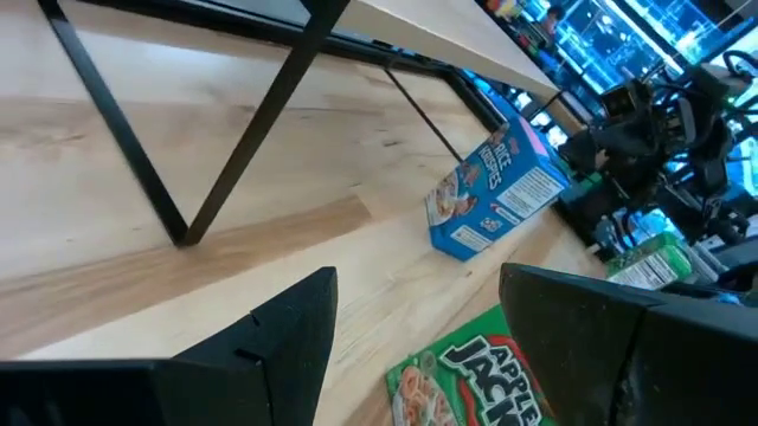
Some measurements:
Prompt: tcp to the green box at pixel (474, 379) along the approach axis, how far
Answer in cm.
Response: 5.1 cm.

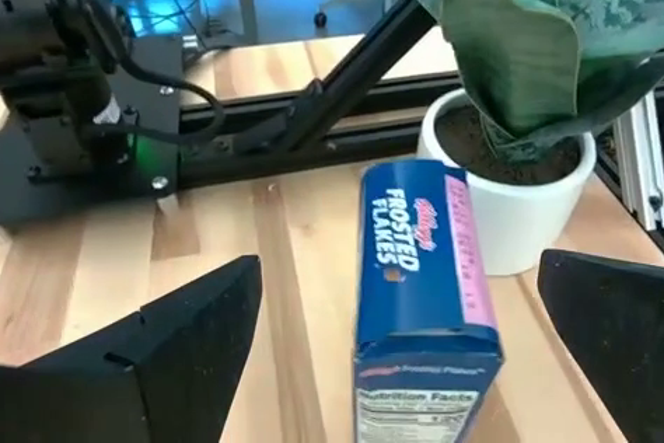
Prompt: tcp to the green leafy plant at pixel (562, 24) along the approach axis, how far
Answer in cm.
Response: 6.2 cm.

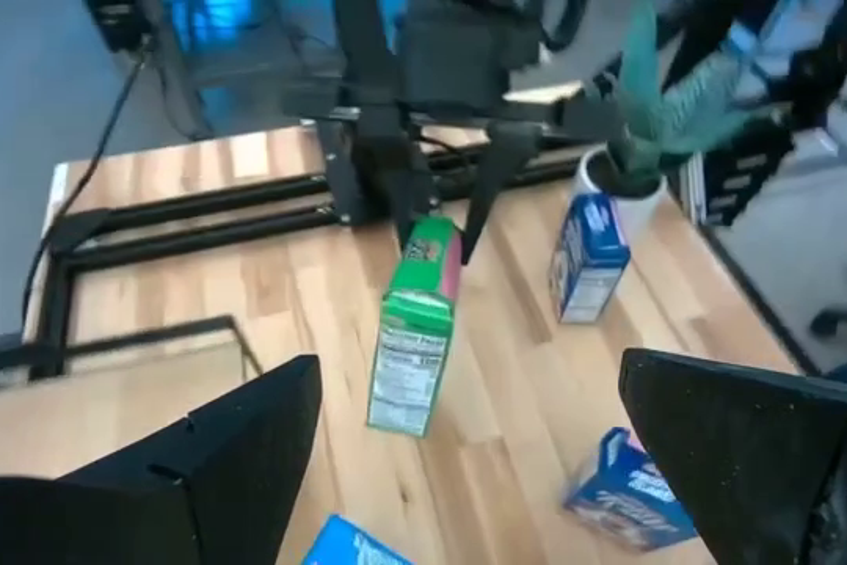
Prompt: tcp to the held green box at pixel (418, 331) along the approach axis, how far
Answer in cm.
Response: 14.4 cm.

